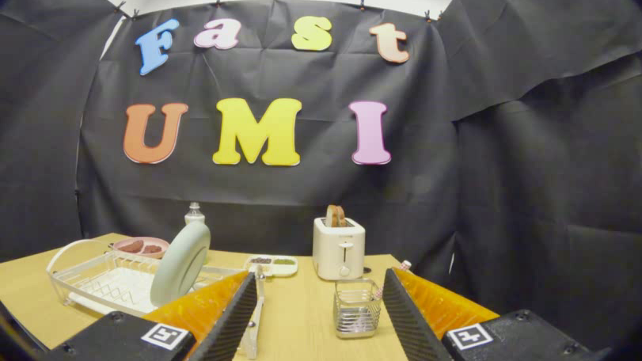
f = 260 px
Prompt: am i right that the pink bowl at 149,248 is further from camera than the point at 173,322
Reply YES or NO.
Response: YES

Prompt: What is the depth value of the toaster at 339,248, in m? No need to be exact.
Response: 0.63 m from the camera.

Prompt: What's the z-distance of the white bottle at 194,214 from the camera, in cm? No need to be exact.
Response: Its depth is about 67 cm.

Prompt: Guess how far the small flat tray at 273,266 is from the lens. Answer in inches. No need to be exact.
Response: The camera is 27 in from the small flat tray at 273,266.

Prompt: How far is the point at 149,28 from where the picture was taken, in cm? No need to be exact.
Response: 84 cm.

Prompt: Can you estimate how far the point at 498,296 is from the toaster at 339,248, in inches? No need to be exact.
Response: Close to 25 in.

